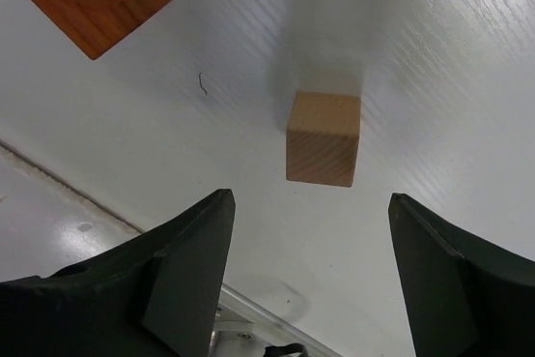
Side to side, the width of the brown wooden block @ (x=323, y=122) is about 2.9 cm.
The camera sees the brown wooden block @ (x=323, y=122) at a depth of 15.7 cm.
